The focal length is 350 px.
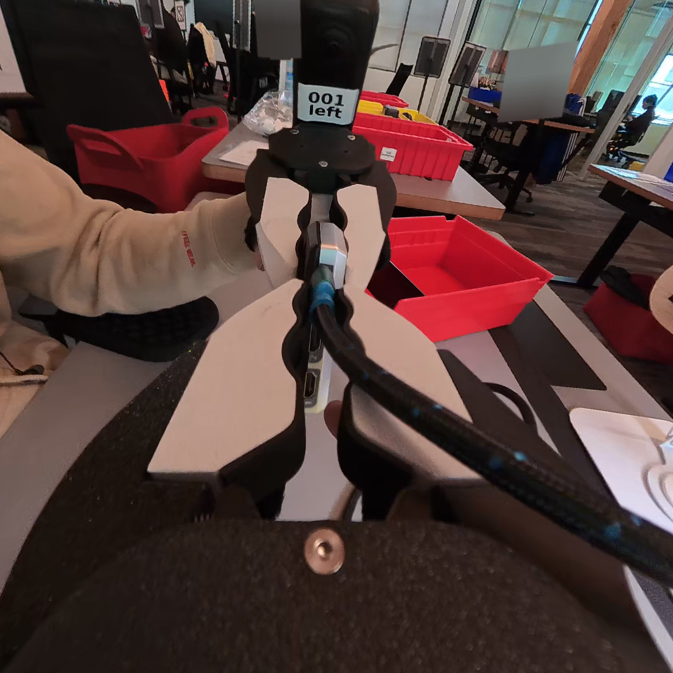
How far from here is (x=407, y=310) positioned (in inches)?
16.13

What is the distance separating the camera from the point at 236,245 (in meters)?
0.34

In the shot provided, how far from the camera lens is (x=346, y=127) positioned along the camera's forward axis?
0.775 ft

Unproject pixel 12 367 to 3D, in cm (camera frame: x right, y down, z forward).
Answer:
(-33.8, 3.0, 35.5)

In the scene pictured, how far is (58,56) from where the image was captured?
81.2 cm

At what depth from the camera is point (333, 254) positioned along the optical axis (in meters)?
0.15

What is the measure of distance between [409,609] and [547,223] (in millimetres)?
3961

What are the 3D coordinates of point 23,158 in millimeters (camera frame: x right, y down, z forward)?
(-314, -181, 324)

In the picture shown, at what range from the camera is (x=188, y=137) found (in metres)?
1.09

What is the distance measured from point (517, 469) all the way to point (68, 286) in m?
0.45

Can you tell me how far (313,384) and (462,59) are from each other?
3.90 m

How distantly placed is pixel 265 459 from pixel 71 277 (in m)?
0.41

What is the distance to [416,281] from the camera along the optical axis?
628 millimetres

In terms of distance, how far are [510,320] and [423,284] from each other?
153 mm

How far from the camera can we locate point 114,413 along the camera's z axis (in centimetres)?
34.4

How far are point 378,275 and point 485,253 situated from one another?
0.21 meters

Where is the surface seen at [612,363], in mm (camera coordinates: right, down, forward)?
(423, 37, 550)

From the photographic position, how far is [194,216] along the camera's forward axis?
0.35 meters
